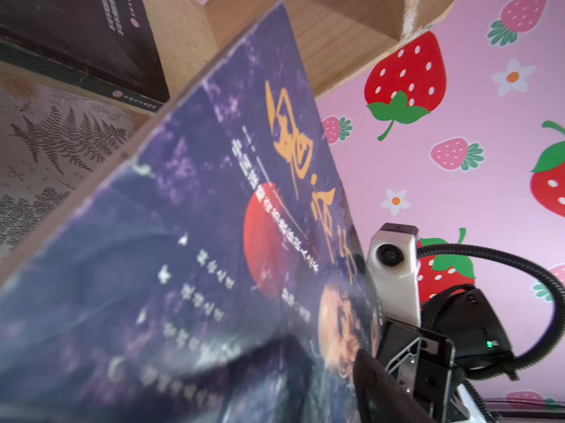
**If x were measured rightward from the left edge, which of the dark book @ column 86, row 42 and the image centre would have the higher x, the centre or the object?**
the centre

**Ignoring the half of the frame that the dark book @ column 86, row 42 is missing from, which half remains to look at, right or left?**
left

